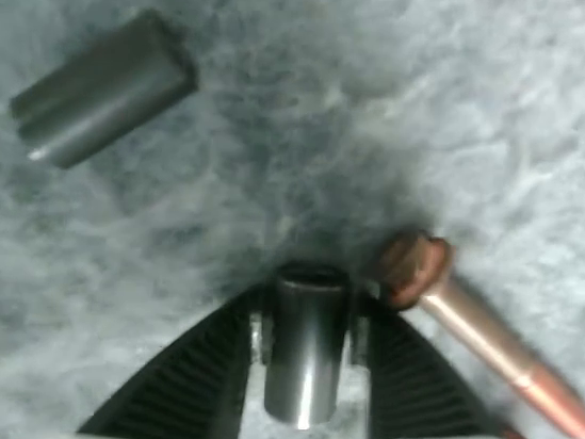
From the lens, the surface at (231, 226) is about 11.6 centimetres away.
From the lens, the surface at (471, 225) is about 11.9 centimetres away.
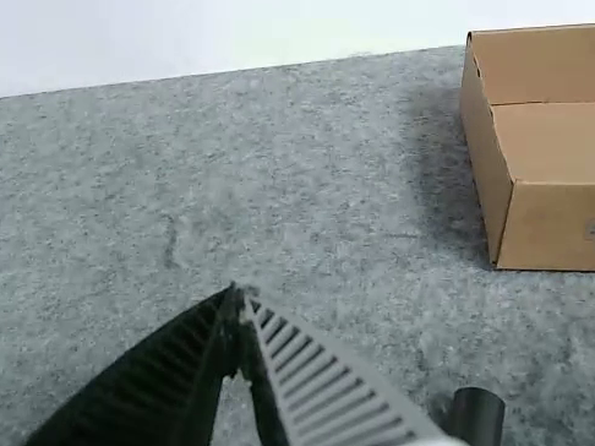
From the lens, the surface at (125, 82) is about 45.8 centimetres away.
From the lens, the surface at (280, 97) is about 40.9 centimetres away.
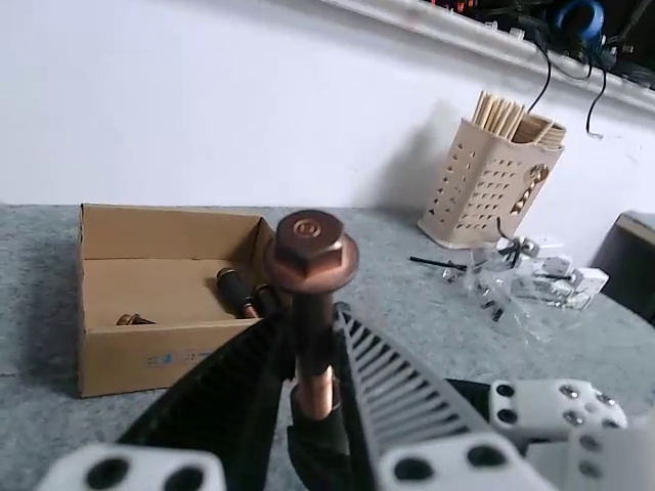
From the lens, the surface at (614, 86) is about 74.5 centimetres away.
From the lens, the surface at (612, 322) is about 56.4 centimetres away.
